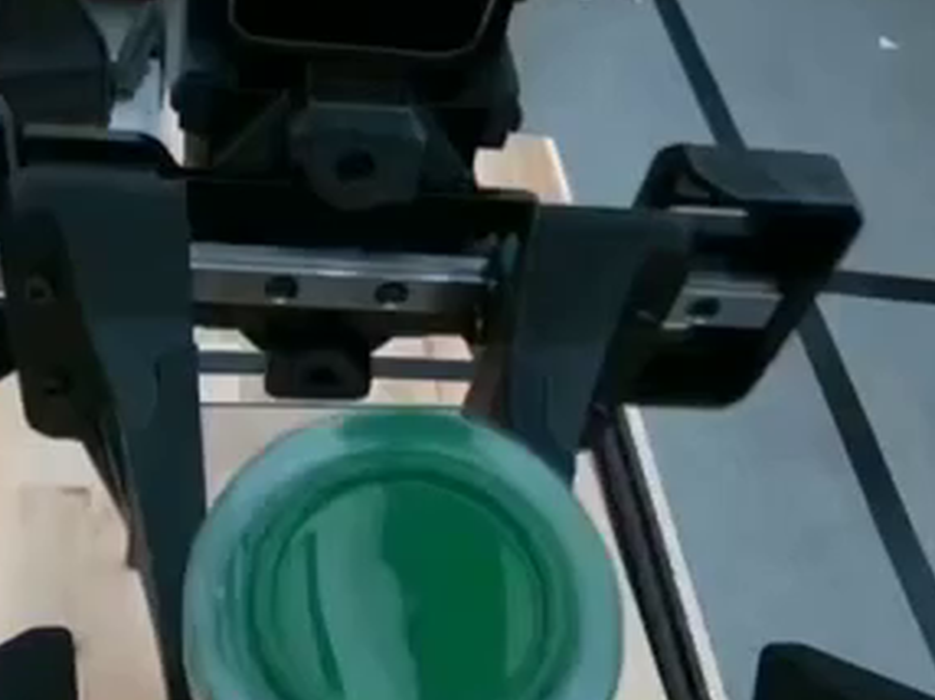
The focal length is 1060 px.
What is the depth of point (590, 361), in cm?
16.9
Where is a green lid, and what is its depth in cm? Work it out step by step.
Position in the image: (400, 577)
Edge pixels: (187, 623), (619, 623)
Apparent span = 619 - 187 = 432 px
Actual span ≈ 4.3 cm
Distance = focal length × actual span / apparent span = 1060 × 4.3 / 432 = 10.6 cm
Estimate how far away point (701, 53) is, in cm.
250.0
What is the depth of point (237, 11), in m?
0.173
